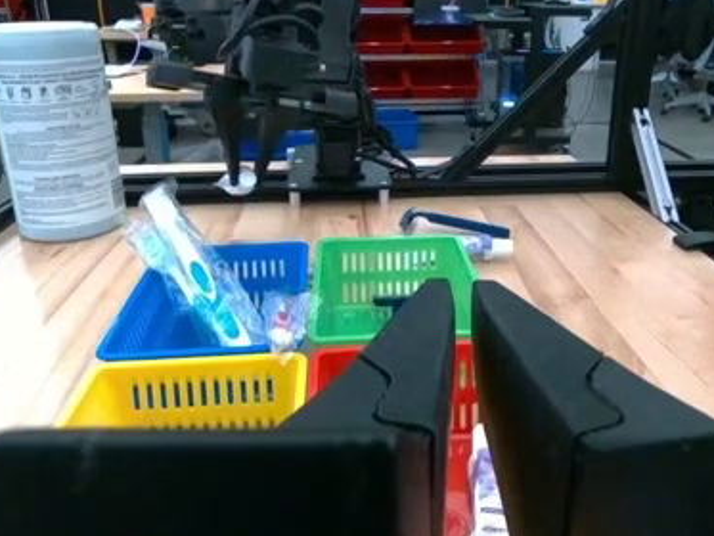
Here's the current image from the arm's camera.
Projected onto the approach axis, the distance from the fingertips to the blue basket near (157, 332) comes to 10 inches.
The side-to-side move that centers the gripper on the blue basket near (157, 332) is 7 inches left.
